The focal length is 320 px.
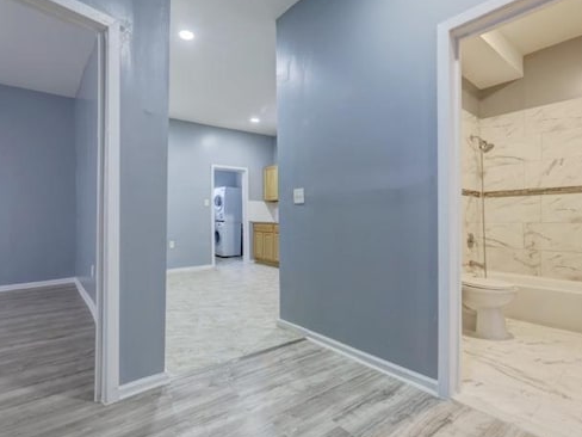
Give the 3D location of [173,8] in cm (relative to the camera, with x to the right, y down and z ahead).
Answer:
(-95, -168, 255)

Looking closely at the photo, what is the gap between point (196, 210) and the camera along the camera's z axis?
5.72 m

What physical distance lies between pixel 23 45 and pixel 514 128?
4.92 metres

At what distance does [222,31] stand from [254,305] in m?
2.68

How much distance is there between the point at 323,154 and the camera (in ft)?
7.72

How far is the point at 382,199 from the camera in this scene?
1.99m

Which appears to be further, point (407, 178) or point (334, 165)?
point (334, 165)

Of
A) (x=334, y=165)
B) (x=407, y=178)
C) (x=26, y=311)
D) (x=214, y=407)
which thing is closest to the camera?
(x=214, y=407)

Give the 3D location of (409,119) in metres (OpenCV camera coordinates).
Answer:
(0.66, -0.55, 1.86)

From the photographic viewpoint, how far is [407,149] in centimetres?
187

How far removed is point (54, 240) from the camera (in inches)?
166

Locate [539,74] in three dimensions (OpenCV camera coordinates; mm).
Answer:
(2361, -1371, 3207)

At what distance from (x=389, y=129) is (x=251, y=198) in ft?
15.9

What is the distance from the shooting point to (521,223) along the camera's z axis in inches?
130

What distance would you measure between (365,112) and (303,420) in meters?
1.76

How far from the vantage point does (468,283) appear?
2573 millimetres

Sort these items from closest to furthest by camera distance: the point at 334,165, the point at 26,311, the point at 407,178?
the point at 407,178
the point at 334,165
the point at 26,311

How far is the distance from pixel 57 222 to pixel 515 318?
5454 millimetres

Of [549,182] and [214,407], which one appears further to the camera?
[549,182]

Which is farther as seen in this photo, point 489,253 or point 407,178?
point 489,253

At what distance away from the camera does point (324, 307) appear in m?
2.36

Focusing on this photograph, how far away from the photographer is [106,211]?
1.55m

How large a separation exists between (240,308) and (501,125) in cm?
330
